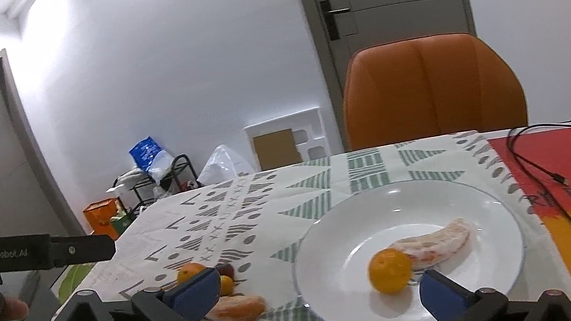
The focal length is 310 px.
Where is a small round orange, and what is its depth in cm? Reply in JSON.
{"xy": [390, 270], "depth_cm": 24.9}
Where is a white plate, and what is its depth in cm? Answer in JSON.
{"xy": [498, 213], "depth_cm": 26.3}
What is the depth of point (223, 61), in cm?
163.1
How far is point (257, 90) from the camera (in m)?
1.707
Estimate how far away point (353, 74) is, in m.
0.716
